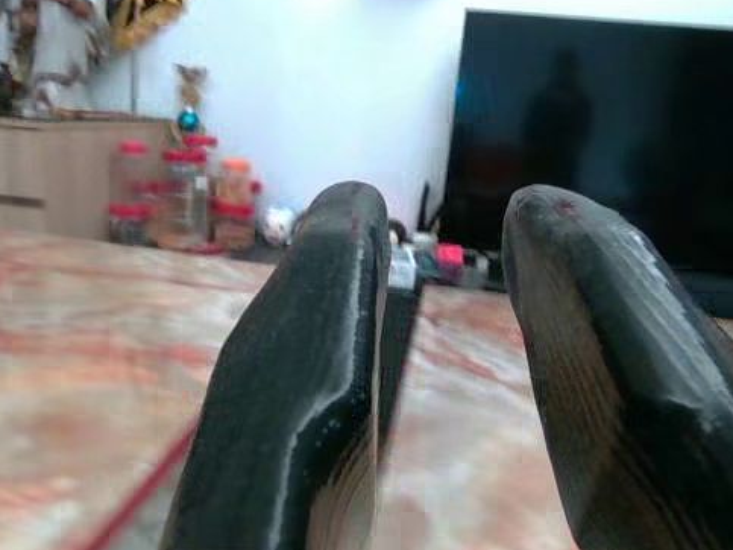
Q1. Which is the more faraway one, point (x=495, y=406) or point (x=589, y=544)?
(A) point (x=495, y=406)
(B) point (x=589, y=544)
A1. A

Q2. Checking: how far is point (x=132, y=477) from my camera right now?
(A) 16 inches
(B) 8 inches
A2. A

Q3. camera to point (x=103, y=476) distance pls
(A) 9 inches
(B) 16 inches
(C) 55 inches
(D) 30 inches
A3. B

Q4. Estimate the extra distance from the camera to point (x=85, y=249) compared with point (x=249, y=316).
(A) 114 inches
(B) 201 inches
(C) 64 inches
(D) 36 inches
A4. D

Q5. What depth would a depth sensor at the camera report for point (x=46, y=511)?
(A) 15 inches
(B) 8 inches
A5. A

Q6. I want to know how far point (x=495, y=406) is from point (x=589, y=544).
(A) 10 inches
(B) 21 inches
A6. B

Q7. How far would I have to move to get from point (x=85, y=249) to point (x=249, y=316) in a straight line?
(A) 22 inches
(B) 41 inches
A7. B

